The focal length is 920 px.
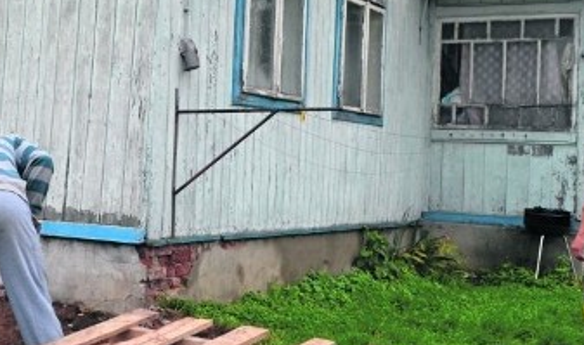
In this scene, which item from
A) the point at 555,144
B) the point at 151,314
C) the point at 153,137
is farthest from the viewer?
the point at 555,144

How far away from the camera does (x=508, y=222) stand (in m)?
10.4

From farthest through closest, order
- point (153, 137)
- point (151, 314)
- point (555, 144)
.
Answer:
point (555, 144)
point (153, 137)
point (151, 314)

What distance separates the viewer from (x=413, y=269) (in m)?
9.62

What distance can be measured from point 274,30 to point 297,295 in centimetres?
222

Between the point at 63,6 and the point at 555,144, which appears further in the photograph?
the point at 555,144

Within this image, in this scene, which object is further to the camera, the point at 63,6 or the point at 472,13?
the point at 472,13

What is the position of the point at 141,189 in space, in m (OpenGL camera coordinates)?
(-1.06, -0.12, -6.36)

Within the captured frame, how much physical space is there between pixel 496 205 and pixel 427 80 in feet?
5.38

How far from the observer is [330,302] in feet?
25.5

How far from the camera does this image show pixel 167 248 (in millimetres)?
6548

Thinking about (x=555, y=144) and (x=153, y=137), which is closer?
(x=153, y=137)

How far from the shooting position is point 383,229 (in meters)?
9.95

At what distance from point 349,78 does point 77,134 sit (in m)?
3.36

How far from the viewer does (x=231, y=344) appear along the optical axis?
11.5ft

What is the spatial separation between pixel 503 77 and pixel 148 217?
18.3 feet

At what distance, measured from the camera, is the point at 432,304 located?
7.99 metres

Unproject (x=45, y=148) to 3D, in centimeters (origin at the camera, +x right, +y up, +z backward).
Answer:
(-185, 18, -680)

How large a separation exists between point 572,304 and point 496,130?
109 inches

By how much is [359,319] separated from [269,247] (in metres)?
1.17

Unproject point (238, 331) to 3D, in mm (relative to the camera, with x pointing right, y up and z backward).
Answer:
(-217, -644, -3669)

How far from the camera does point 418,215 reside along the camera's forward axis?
1072cm

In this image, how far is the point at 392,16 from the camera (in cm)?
989
